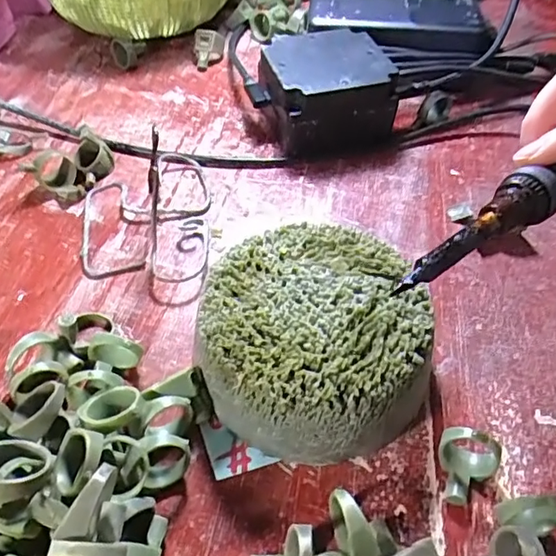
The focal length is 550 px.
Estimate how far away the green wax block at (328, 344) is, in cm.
24.9
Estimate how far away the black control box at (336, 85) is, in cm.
37.8
